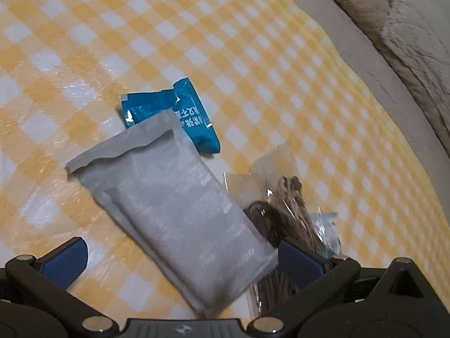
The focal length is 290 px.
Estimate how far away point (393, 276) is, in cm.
7.0
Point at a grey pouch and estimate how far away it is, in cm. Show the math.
Pixel: (176, 214)
Opposite edges: (136, 242), (219, 182)
Size in the image = sqrt((219 - 136)^2 + (242 - 182)^2) = 102 px
Real size: about 5.7 cm
Distance = focal length * real size / size in the image = 290 * 5.7 / 102 = 16.2 cm
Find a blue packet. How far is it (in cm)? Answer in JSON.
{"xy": [194, 118], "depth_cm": 18.8}
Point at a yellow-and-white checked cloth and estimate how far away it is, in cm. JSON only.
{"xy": [145, 6], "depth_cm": 21.5}
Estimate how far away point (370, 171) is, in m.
0.319
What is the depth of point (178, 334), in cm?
5.7
